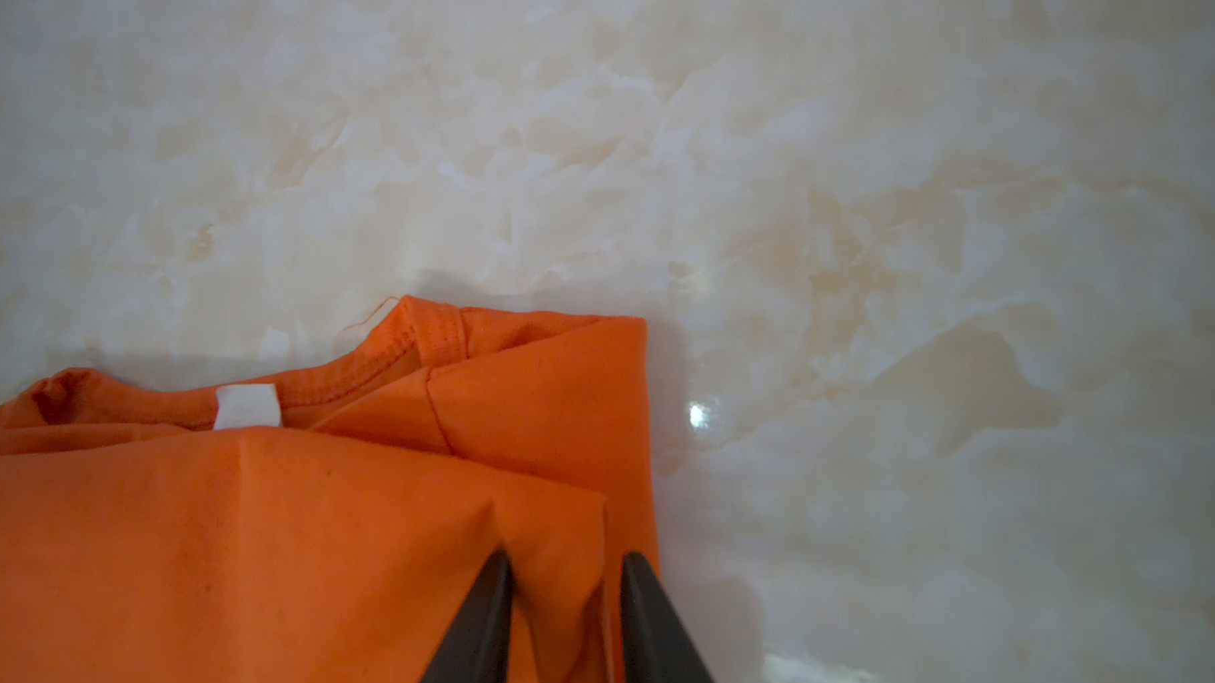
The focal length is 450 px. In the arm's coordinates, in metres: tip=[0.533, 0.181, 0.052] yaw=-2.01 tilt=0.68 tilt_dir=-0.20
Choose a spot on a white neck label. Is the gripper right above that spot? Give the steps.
White neck label: at (248, 408)
Spot straight below the gripper: (572, 589)
Error right in the image ≈ -0.108 m
Error up in the image ≈ 0.037 m
Image right, in the arm's axes = (cos(yaw), sin(yaw)) = (cos(-2.01), sin(-2.01)) = (-0.425, -0.905)
Image up, in the arm's axes = (-sin(yaw), cos(yaw)) = (0.905, -0.425)
Move = error right × image right + error up × image up = -0.108 × (-0.425, -0.905) + 0.037 × (0.905, -0.425) = (0.079, 0.082) m
New position = tip + move = (0.533, 0.181) + (0.079, 0.082) = (0.612, 0.263) m
Length of the move = √(0.079² + 0.082²) = 0.114 m
Lined up (within 0.02 m)? 0.114 ≥ 0.02, so no
